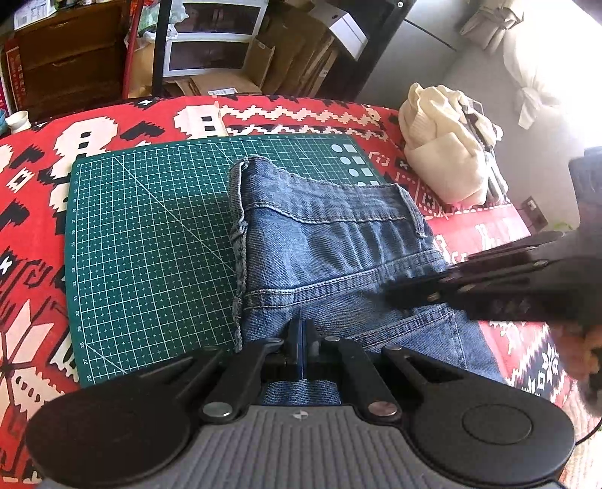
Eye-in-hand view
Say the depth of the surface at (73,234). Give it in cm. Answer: 15.0 centimeters
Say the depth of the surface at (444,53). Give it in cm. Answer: 103.6 centimeters
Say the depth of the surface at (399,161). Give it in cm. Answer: 32.9 centimeters
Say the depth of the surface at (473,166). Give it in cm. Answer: 27.1 centimeters
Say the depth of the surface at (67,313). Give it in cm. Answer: 12.9 centimeters
